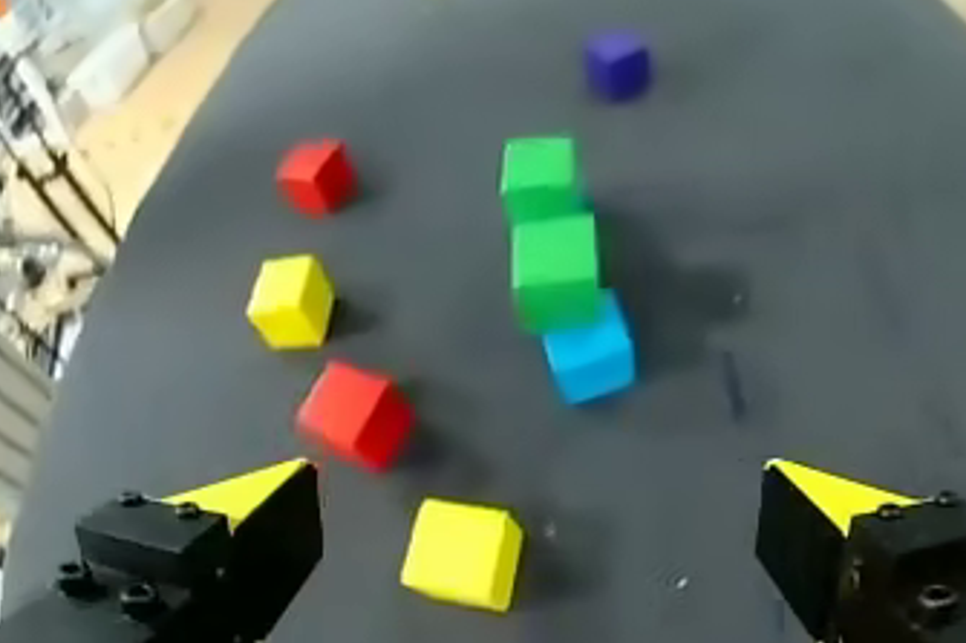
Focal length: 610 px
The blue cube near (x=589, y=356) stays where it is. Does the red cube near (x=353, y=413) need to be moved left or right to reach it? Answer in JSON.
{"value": "right"}

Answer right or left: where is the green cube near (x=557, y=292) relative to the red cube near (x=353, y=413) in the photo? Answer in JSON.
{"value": "right"}

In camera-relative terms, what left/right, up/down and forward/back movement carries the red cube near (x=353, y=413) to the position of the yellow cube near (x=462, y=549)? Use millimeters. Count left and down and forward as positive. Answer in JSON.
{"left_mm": -47, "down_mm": 34, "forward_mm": -38}

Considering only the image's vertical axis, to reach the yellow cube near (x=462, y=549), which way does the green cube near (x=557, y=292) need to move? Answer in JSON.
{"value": "down"}

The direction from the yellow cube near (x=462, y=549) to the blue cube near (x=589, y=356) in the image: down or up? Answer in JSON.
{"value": "up"}

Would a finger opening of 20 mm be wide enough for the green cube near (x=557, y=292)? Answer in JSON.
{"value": false}

